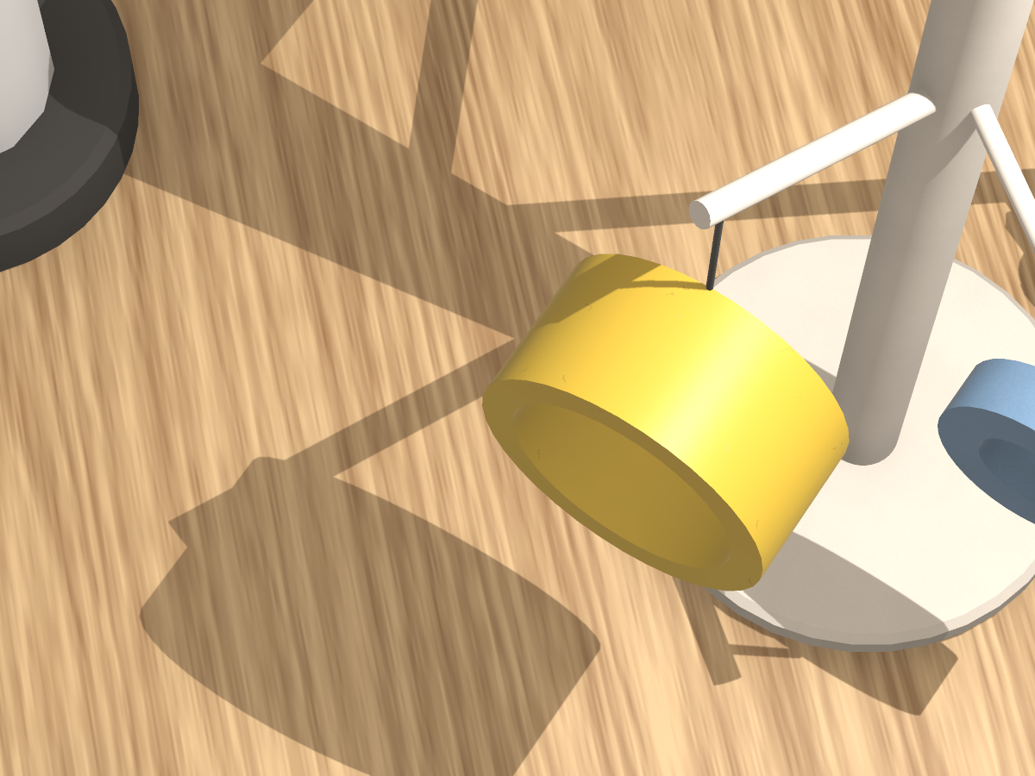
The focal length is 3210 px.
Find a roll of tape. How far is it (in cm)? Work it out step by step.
Position in the image: (678, 408)
Endpoints: (533, 325), (803, 515)
Apparent size = √((803 - 533)² + (515 - 325)²) = 330 px
Actual size ≈ 9.6 cm
Distance = focal length × actual size / apparent size = 3210 × 9.6 / 330 = 93.4 cm
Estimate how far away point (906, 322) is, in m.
1.029
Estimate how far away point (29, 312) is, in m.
1.176
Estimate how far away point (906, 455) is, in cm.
114.2
